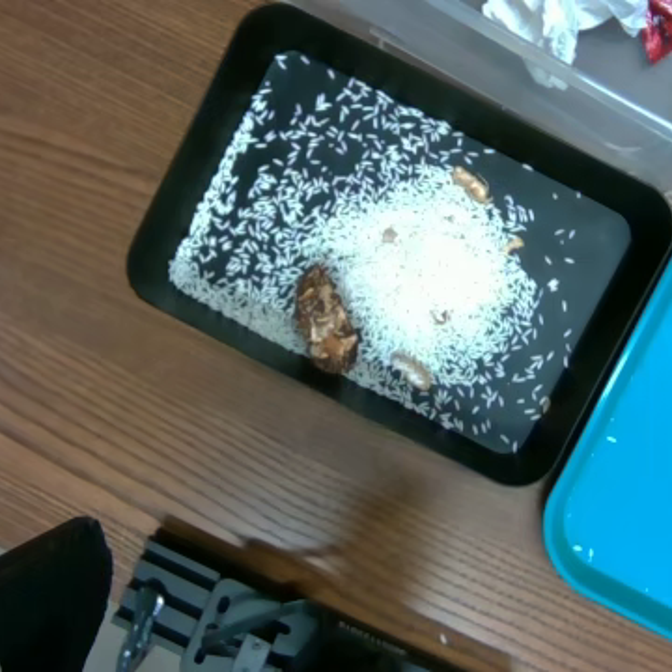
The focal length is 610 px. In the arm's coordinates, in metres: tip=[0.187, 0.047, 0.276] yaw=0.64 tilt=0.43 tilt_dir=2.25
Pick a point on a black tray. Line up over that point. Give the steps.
Black tray: pixel (277, 30)
Where the gripper would land: (408, 381)
Gap right in the image ≈ -0.079 m
Gap up in the image ≈ 0.206 m
Image right, in the arm's axes = (cos(yaw), sin(yaw)) = (cos(0.64), sin(0.64)) = (0.802, 0.597)
Image up, in the arm's axes = (-sin(yaw), cos(yaw)) = (-0.597, 0.802)
Move = gap right · image right + gap up · image up = -0.079 · (0.802, 0.597) + 0.206 · (-0.597, 0.802) = (-0.186, 0.118) m
Target = tip + move = (0.187, 0.047) + (-0.186, 0.118) = (0.001, 0.165) m
Distance to move = √((-0.186)² + 0.118²) = 0.220 m
Lined up to begin with (within 0.02 m)? 0.220 ≥ 0.02, so no
